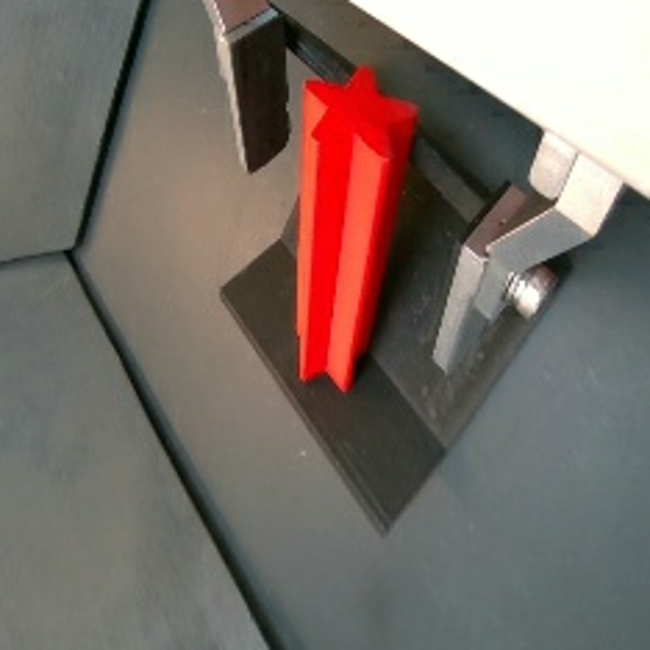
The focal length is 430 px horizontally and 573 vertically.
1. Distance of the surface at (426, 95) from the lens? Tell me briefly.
Maybe 0.195 m.
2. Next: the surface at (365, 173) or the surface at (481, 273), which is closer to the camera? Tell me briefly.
Going with the surface at (481, 273).
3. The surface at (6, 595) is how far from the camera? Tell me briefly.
Looks like 0.273 m.
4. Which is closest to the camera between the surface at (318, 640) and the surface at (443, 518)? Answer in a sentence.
Pretty sure it's the surface at (443, 518).
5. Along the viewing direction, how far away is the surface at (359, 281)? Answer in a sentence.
The camera is 0.154 m from the surface at (359, 281).
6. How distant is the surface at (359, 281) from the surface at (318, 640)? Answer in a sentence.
That's roughly 0.178 m.
